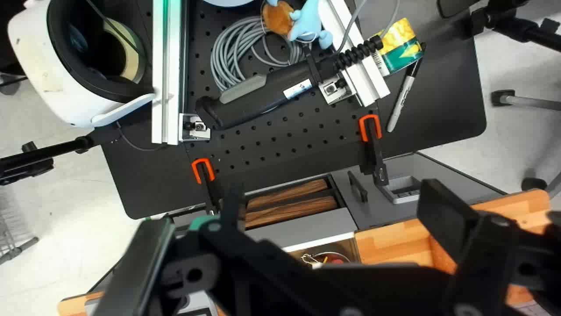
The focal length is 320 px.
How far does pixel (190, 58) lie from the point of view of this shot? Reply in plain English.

The camera is separated from pixel (190, 58) by 0.497m.

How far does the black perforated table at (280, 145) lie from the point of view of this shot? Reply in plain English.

The camera is separated from the black perforated table at (280, 145) by 0.516m.

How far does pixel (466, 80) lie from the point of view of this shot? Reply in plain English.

The camera is separated from pixel (466, 80) by 0.485m.

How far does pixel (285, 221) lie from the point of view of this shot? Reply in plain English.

The camera is separated from pixel (285, 221) by 0.881m.

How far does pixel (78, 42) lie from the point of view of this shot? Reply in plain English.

The camera is separated from pixel (78, 42) by 0.465m.

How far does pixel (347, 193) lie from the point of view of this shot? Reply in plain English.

The camera is separated from pixel (347, 193) by 0.961m.

